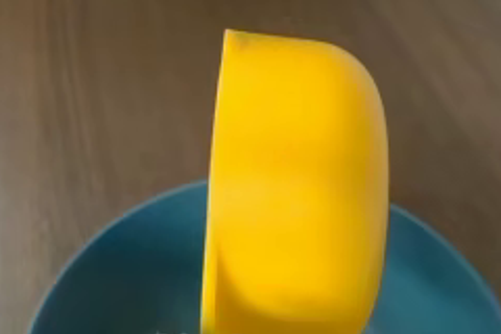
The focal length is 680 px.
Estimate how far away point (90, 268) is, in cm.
26.5
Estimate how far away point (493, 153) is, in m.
0.434
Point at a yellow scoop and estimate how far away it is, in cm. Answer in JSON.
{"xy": [299, 174], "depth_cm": 10.9}
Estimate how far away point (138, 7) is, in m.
0.565
